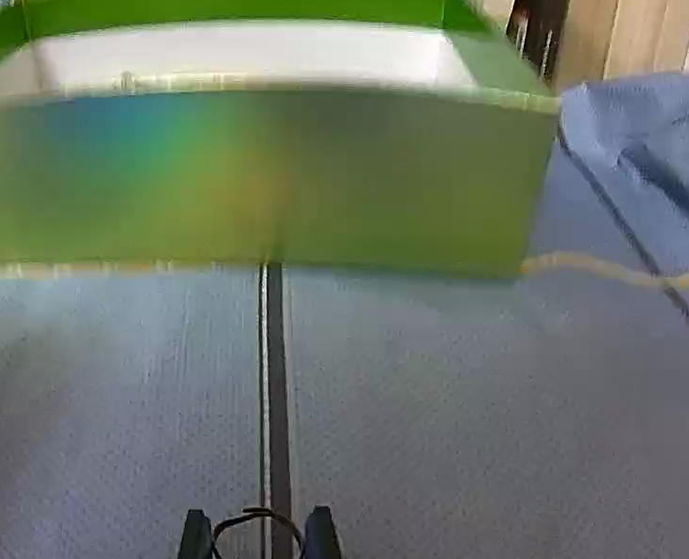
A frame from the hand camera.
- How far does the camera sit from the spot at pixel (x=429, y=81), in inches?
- That's 14.1 inches.
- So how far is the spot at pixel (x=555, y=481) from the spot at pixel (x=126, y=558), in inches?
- I'd say 4.6 inches.
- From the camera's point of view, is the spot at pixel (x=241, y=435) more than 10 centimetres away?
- Yep.
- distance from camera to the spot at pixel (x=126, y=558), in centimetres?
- Roughly 12.4 centimetres.
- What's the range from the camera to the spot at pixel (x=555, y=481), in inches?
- It's about 5.9 inches away.
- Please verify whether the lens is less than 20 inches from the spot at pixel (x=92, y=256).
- Yep.
